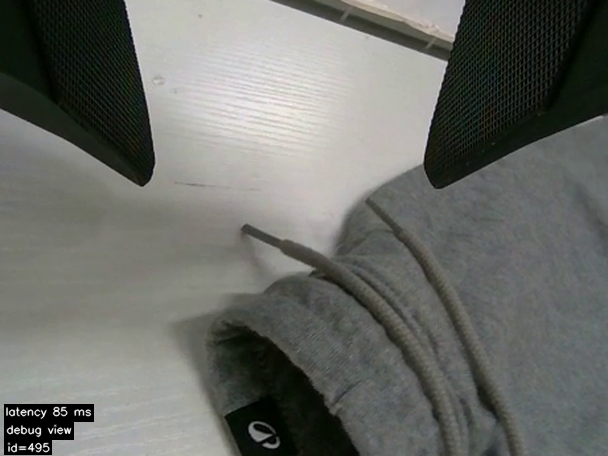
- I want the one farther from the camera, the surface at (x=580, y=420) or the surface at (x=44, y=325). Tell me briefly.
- I'd go with the surface at (x=580, y=420).
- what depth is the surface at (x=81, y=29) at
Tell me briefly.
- Estimated at 9.0 centimeters.
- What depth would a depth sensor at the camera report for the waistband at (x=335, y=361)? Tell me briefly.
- 13.2 centimeters or so.
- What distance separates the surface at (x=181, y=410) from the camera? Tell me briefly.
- Somewhere near 13.7 centimeters.
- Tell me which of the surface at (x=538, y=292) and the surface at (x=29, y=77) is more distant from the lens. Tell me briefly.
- The surface at (x=538, y=292) is farther.
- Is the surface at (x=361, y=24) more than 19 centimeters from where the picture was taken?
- Yes
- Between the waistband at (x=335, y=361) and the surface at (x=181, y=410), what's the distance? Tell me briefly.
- Roughly 4.4 centimeters.
